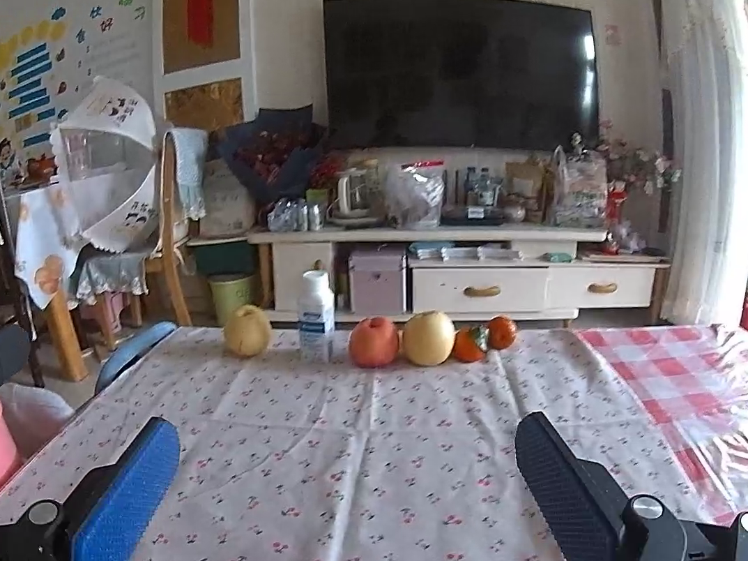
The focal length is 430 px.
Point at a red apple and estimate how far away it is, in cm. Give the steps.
Position in the image: (373, 345)
Edge pixels: (374, 317), (374, 368)
Size in the image = 368 - 317 = 51 px
True size ≈ 7.3 cm
Depth = focal length * true size / size in the image = 430 * 7.3 / 51 = 61.5 cm
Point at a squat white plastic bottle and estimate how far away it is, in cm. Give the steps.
Position in the image: (314, 303)
Edge pixels: (316, 271), (316, 362)
Size in the image = 362 - 271 = 91 px
True size ≈ 14.0 cm
Depth = focal length * true size / size in the image = 430 * 14.0 / 91 = 66.2 cm
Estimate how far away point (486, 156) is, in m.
1.72
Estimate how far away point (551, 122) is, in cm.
160.5
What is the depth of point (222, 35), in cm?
165.3
